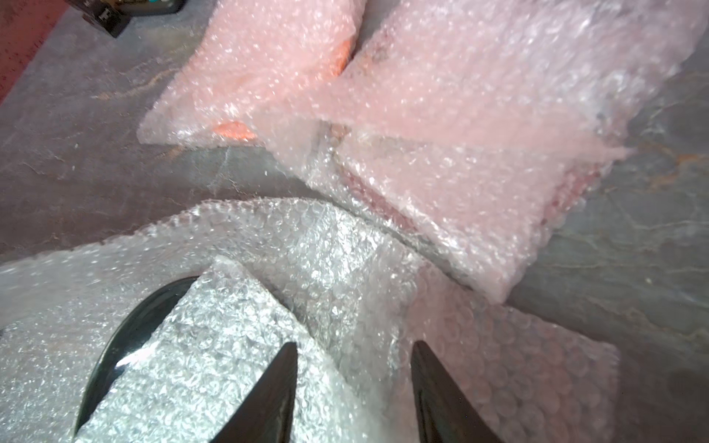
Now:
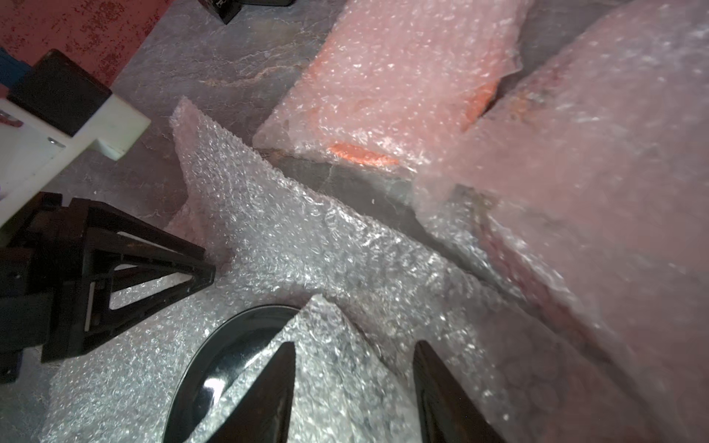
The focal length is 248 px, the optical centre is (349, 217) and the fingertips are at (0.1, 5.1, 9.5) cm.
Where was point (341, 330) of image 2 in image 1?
[243, 282]
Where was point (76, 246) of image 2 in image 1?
out of view
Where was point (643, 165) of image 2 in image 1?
[441, 88]
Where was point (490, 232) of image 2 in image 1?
[344, 167]
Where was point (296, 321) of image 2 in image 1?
[199, 283]
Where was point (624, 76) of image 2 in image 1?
[428, 26]
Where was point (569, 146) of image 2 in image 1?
[393, 83]
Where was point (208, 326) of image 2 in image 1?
[121, 317]
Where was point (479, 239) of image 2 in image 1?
[340, 176]
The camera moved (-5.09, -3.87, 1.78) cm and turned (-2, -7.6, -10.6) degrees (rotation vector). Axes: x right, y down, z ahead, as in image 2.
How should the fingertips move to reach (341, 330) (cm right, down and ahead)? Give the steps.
Match in image 1: (243, 282)
Lens distortion: small
Corrected for the turn = (243, 282) rotated by (2, 7.6, 10.6) degrees = (272, 254)
Shift in y = 254 - 330 = -76 px
Pixels from centre = 254 - 217 = 37 px
Depth = (focal length · move down - pixels from centre · move ahead) / shift = (248 · (-3.87) - 37 · 1.78) / (-76) = (-959.76 - 65.86) / (-76) = -1025.62 / (-76) = 13.5 cm
Right of the camera ≈ -0.4 cm
Down from the camera ≈ 5.8 cm
Offset = (right, down, depth) - fingertips = (-0.4, 5.8, 13.5) - (0.1, 5.1, 9.5) = (-0.5, 0.7, 4.0) cm
Would the fingertips close on that exact spot? no
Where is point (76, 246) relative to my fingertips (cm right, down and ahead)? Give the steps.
Match in image 1: out of view, so can't triangulate
Estimated depth ≈ 13.1 cm
Right of the camera ≈ -14.5 cm
Down from the camera ≈ 1.4 cm
Offset = (right, down, depth) - fingertips = (-14.5, 1.4, 13.1) - (0.1, 5.1, 9.5) = (-14.6, -3.7, 3.6) cm
Would the fingertips close on that exact spot? no
